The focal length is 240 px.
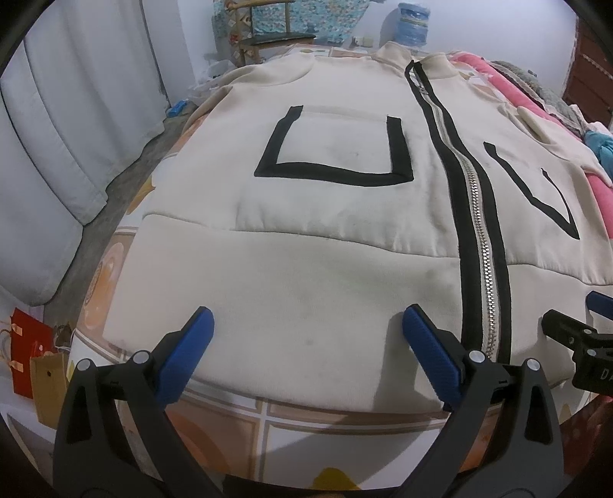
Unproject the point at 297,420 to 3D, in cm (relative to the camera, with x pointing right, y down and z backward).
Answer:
(-0.5, 8.7, -9.2)

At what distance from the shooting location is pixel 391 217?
0.454 feet

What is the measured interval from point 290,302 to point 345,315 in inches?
1.10

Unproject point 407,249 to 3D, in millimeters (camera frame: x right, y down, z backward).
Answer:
(57, 3, -126)

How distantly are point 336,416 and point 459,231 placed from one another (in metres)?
0.128

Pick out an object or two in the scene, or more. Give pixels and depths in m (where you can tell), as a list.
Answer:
- cream zip-up jacket (306, 276): 0.122 m
- patterned bed sheet (306, 417): 0.093 m
- black-edged metal zipper (480, 245): 0.120 m
- water bottle (414, 23)
- wooden chair (276, 30)

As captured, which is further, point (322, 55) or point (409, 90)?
point (322, 55)

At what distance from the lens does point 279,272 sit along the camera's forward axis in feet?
0.405

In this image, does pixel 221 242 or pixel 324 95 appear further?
pixel 324 95

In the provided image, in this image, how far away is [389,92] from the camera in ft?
0.884

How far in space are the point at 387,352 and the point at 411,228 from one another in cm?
7.4

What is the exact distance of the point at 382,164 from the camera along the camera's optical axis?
16.7 cm

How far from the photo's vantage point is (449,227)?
13.0 cm

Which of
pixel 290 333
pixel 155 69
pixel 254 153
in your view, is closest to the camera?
pixel 290 333

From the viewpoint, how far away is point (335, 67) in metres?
0.333

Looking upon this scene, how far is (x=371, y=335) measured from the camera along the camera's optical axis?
10.4 centimetres

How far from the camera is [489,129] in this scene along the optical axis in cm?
22.9
